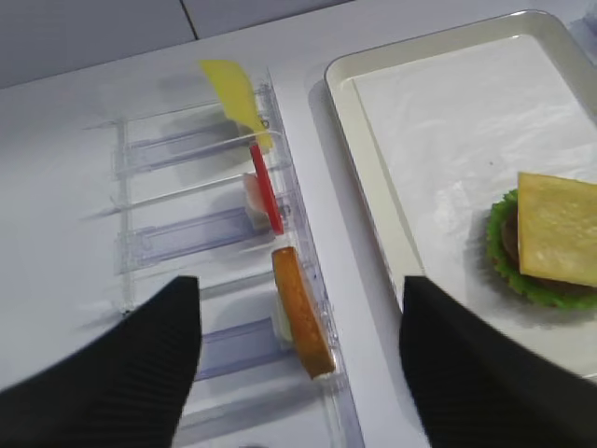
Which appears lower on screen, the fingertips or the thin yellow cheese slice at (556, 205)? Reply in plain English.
The fingertips are lower in the photo.

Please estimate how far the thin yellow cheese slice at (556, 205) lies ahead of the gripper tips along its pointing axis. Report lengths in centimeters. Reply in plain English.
The axial distance from the jaws to the thin yellow cheese slice at (556, 205) is 23cm.

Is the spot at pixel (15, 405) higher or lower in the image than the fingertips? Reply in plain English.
In the image, the spot at pixel (15, 405) appears lower than the fingertips.

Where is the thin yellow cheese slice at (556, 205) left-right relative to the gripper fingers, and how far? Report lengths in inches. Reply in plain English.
The off-center distance of the thin yellow cheese slice at (556, 205) from the gripper centerline is 8in to the right.

